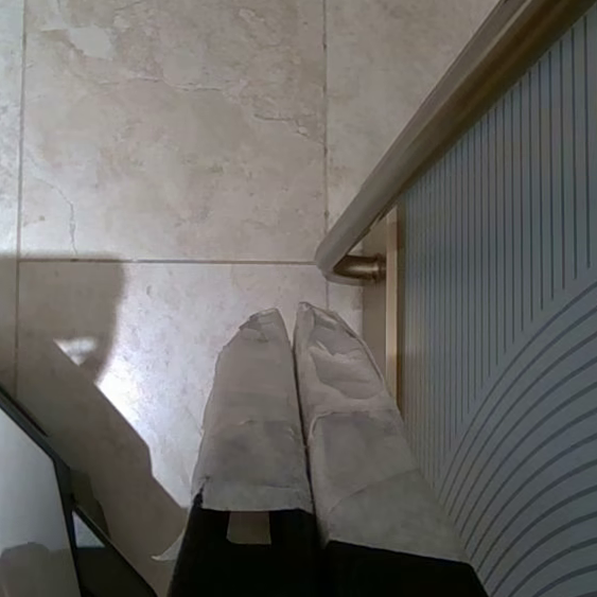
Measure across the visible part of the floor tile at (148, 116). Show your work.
Actual size ≈ 32.2 cm
Opposite edges: (24, 116), (322, 116)
Size in the image = 322 − 24 = 298 px
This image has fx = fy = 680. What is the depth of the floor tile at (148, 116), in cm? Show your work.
Depth = focal length × actual size ÷ size in the image = 680 × 32.2 ÷ 298 = 73.5 cm
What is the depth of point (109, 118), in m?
0.734
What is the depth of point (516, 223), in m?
0.393
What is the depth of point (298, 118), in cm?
74.2
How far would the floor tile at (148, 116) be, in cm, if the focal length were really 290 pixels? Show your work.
Depth = focal length × actual size ÷ size in the image = 290 × 32.2 ÷ 298 = 31.3 cm
